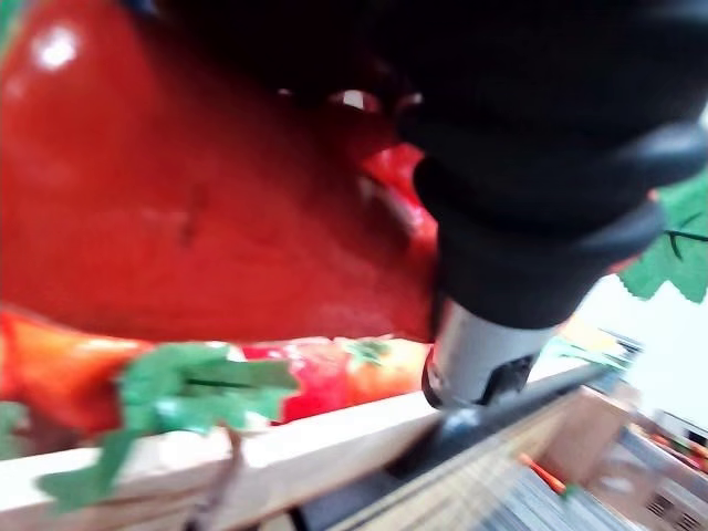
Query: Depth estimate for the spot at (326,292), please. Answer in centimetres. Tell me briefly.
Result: Looks like 7.7 centimetres.
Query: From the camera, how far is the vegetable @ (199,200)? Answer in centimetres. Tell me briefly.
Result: Maybe 8.1 centimetres.
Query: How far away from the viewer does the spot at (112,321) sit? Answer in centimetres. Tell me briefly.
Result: Roughly 8.3 centimetres from the viewpoint.
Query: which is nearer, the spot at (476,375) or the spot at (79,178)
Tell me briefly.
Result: Closer: the spot at (79,178)
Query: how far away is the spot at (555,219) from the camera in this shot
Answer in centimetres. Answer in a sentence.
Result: The depth is 6.9 centimetres.
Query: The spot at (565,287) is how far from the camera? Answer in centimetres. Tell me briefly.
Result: 8.2 centimetres, roughly.
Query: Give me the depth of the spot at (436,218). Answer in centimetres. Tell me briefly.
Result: 8.5 centimetres, roughly.
